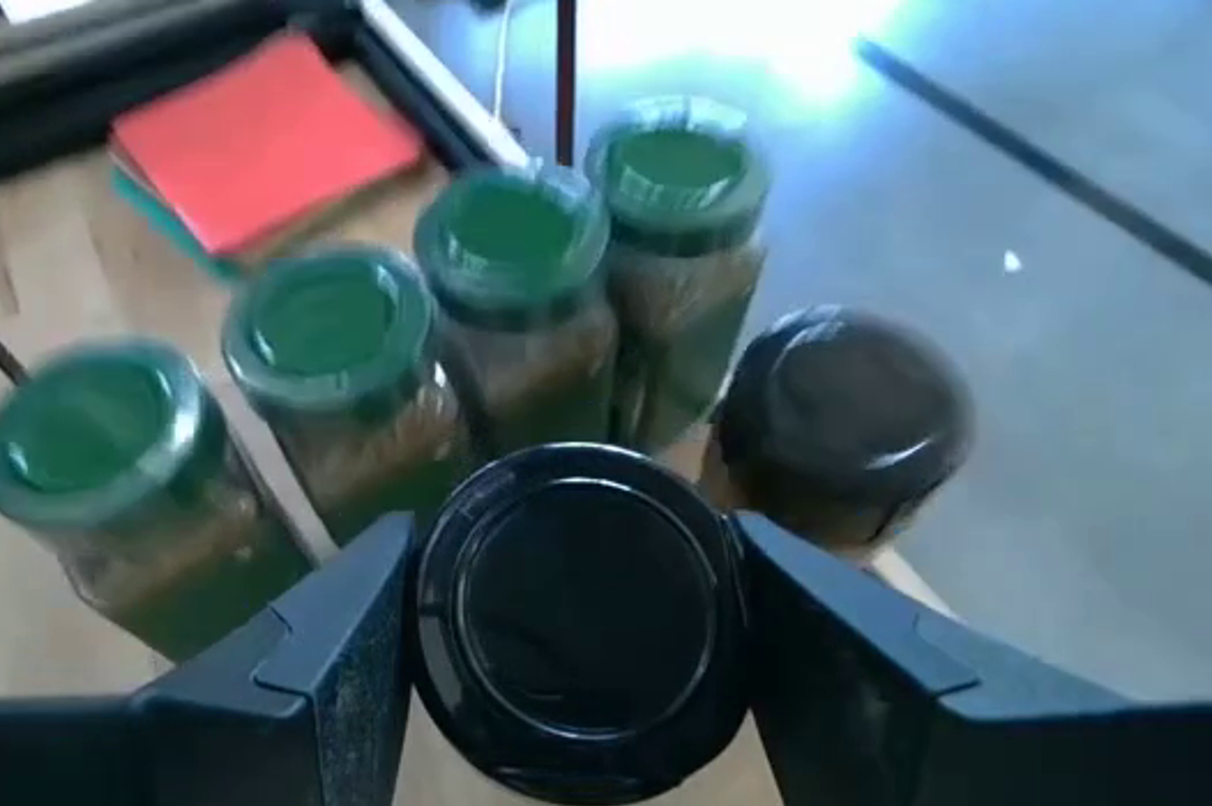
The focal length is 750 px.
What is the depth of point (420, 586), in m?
0.090
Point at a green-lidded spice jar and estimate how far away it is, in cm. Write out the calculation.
Location: (111, 468)
Edges: (61, 558), (227, 427)
Span in pixels = sqrt((227 - 61)**2 + (558 - 427)**2) = 211 px
Actual span ~ 3.9 cm
Distance = focal length * actual span / span in pixels = 750 * 3.9 / 211 = 13.9 cm
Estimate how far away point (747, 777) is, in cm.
20.2
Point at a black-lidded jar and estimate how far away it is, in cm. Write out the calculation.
Location: (844, 424)
Edges: (731, 386), (952, 472)
Span in pixels = sqrt((952 - 731)**2 + (472 - 386)**2) = 237 px
Actual span ~ 4.1 cm
Distance = focal length * actual span / span in pixels = 750 * 4.1 / 237 = 13.0 cm
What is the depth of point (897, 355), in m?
0.144
